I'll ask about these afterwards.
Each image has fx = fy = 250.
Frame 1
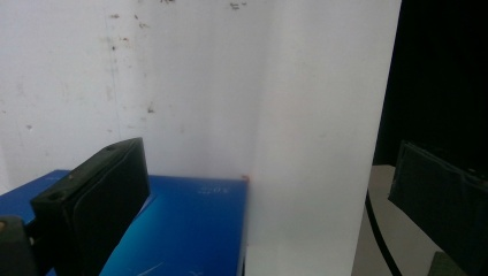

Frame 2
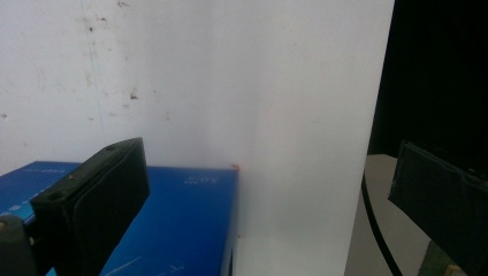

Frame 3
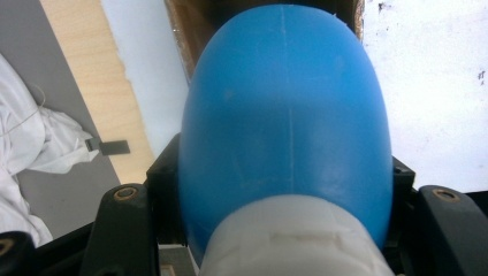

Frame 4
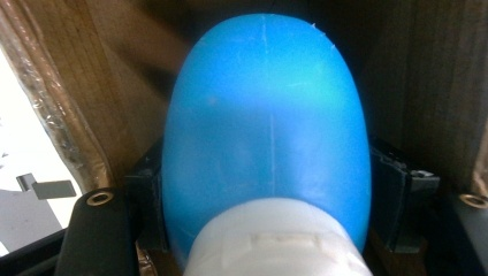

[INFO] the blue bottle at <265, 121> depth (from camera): 6.4 cm
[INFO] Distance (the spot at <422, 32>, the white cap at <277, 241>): 7.5 cm
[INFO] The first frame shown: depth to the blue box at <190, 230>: 21.1 cm
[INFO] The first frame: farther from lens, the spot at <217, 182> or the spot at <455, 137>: the spot at <455, 137>
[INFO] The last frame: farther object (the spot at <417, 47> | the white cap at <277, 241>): the spot at <417, 47>
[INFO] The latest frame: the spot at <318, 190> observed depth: 6.5 cm
